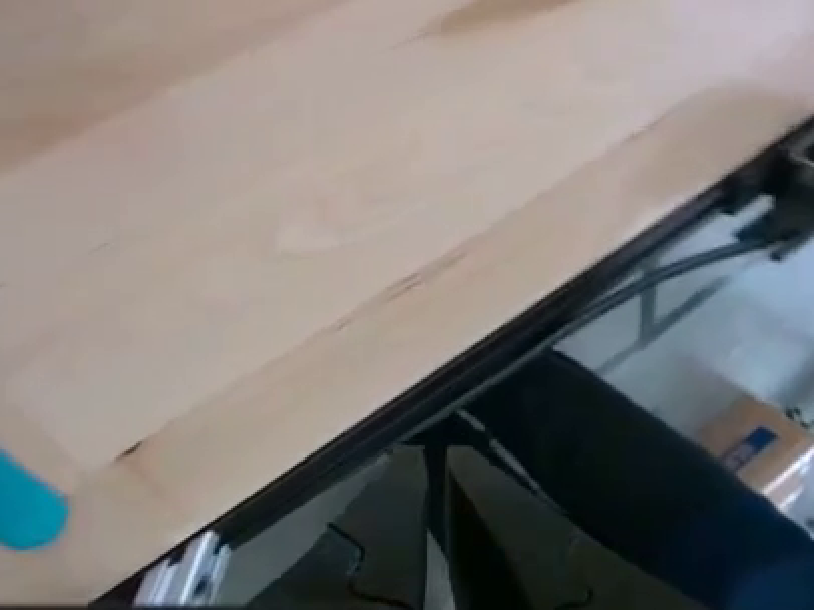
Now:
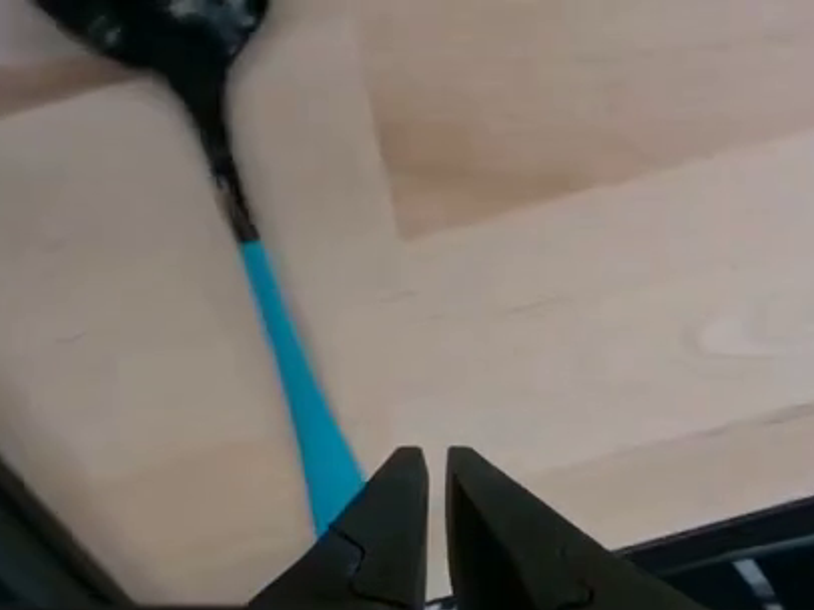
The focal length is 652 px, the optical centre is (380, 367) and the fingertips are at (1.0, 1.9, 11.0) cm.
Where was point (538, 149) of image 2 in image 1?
[16, 99]
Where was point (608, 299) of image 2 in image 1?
[169, 227]
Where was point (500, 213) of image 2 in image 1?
[10, 167]
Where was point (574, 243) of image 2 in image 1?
[103, 181]
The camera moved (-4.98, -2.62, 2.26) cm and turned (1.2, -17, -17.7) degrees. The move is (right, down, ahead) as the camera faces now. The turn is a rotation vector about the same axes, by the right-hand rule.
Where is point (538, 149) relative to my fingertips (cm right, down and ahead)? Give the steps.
Same point in image 1: (16, 99)
Lens distortion: small
Corrected for the turn = (16, 99) rotated by (-1.2, 17, 17.7) degrees = (322, 78)
Parallax in x = 322 − 538 = -216 px
Pixels from centre = 322 − 380 = -58 px
Depth = (focal length × move right − pixels from centre × move ahead) / parallax = (652 × (-4.98) − (-58) × 2.26) / (-216) = (-3246.96 − (-131.08)) / (-216) = -3115.88 / (-216) = 14.4 cm
Right of the camera = (x − centre x) × depth / focal length = (538 − 380) × 14.4 / 652 = 3.5 cm
Down from the camera = (y − centre y) × depth / focal length = (149 − 367) × 14.4 / 652 = -4.8 cm
From the fingertips = (right, down, depth) − fingertips = (3.5, -4.8, 14.4) − (1.0, 1.9, 11.0) = (2.5, -6.7, 3.4) cm
Is that point where the fingertips would close? no
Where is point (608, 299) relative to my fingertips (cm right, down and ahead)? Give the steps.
Same point in image 1: (169, 227)
Lens distortion: small
Corrected for the turn = (169, 227) rotated by (-1.2, 17, 17.7) degrees = (414, 220)
Parallax in x = 414 − 608 = -194 px
Pixels from centre = 414 − 380 = 34 px
Depth = (focal length × move right − pixels from centre × move ahead) / parallax = (652 × (-4.98) − 34 × 2.26) / (-194) = (-3246.96 − 76.84) / (-194) = -3323.8 / (-194) = 17.1 cm
Right of the camera = (x − centre x) × depth / focal length = (608 − 380) × 17.1 / 652 = 6.0 cm
Down from the camera = (y − centre y) × depth / focal length = (299 − 367) × 17.1 / 652 = -1.8 cm
From the fingertips = (right, down, depth) − fingertips = (6.0, -1.8, 17.1) − (1.0, 1.9, 11.0) = (5.0, -3.7, 6.1) cm
Is that point where the fingertips would close? no
